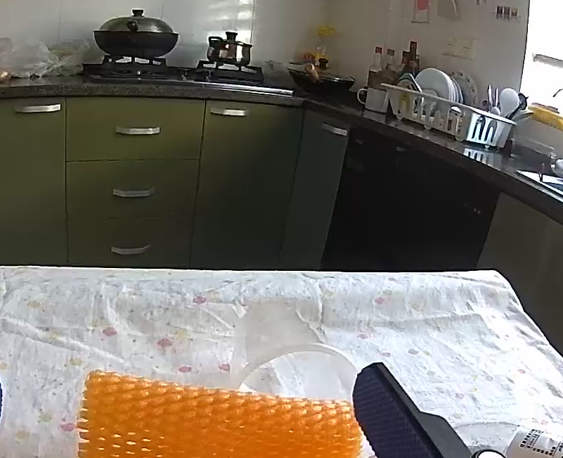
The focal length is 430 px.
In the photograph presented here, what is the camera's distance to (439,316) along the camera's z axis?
0.402 meters

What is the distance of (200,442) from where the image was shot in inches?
6.99

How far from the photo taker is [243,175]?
157.5 centimetres

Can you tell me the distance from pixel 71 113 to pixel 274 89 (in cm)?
73.3

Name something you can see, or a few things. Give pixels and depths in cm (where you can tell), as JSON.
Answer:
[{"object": "table", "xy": [49, 323], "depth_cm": 26.4}, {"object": "clear cup", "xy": [288, 358]}, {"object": "orange mesh sleeve", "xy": [218, 449]}]

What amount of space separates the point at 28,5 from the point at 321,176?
1349 mm

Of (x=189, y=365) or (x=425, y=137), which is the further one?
(x=425, y=137)

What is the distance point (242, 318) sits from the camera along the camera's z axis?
332 mm

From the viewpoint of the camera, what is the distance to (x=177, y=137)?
4.601 feet

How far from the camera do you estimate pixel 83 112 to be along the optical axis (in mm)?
1217

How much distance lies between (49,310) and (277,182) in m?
1.412

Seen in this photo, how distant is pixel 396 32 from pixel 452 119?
0.700 meters

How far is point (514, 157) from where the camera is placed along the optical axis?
125.9cm

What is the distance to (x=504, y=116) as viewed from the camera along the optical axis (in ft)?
4.387

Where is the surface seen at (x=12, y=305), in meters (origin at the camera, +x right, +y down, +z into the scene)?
(-0.190, 0.055, 0.262)

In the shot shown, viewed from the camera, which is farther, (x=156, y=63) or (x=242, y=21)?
(x=242, y=21)

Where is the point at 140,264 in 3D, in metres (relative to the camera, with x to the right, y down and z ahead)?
(-0.511, 0.131, 1.516)

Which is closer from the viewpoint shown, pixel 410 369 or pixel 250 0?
pixel 410 369
